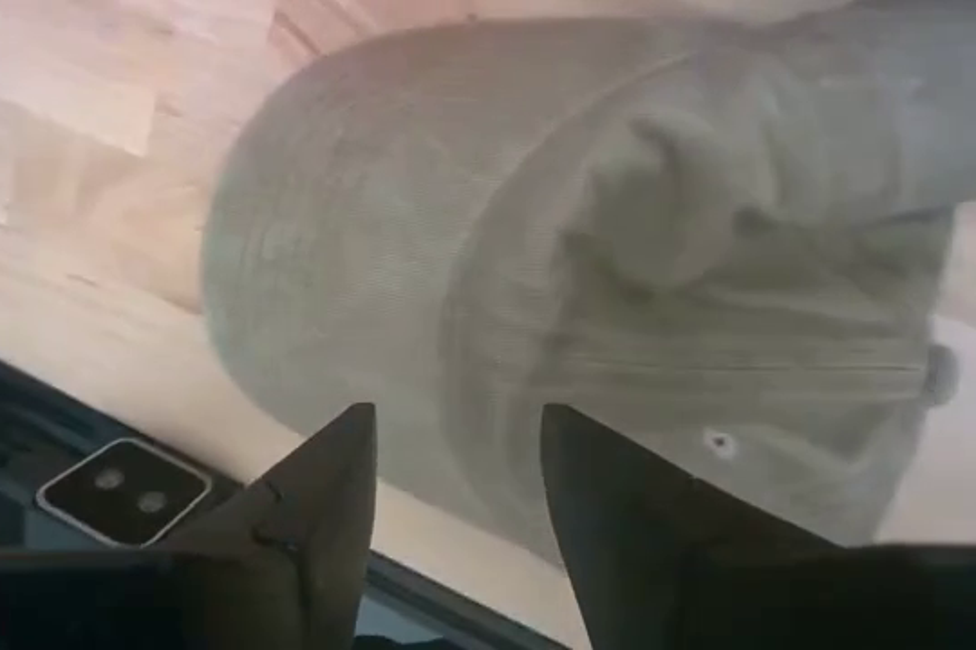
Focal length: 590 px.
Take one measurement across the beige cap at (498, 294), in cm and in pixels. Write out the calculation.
True span: about 19.5 cm
Endpoints: (204, 311), (942, 269)
Span in pixels = sqrt((942 - 204)^2 + (311 - 269)^2) = 739 px
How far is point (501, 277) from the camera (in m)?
0.129
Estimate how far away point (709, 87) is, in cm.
11.5
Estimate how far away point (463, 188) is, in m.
0.140
